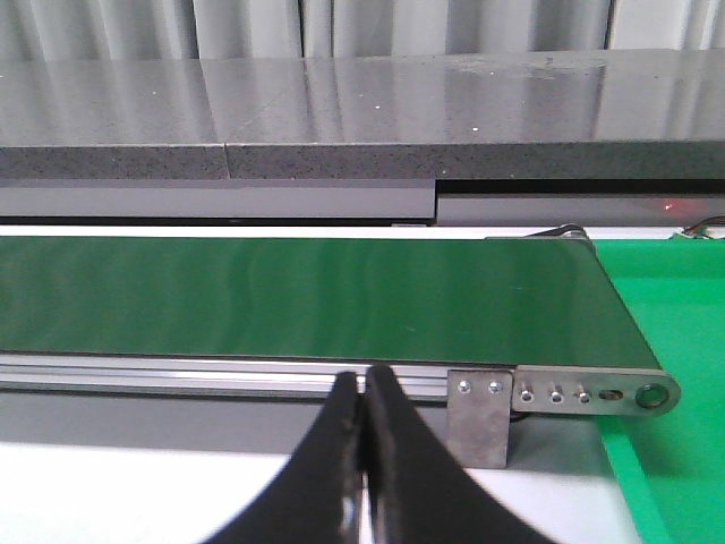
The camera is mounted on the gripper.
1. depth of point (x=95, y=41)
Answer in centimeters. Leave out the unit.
121.9
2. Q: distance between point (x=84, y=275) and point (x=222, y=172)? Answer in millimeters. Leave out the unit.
228
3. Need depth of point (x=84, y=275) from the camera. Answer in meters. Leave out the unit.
0.394
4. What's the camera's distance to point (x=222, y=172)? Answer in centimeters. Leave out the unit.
59.1
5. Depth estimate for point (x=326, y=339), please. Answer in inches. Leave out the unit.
12.5
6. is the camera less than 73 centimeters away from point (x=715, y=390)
Yes.
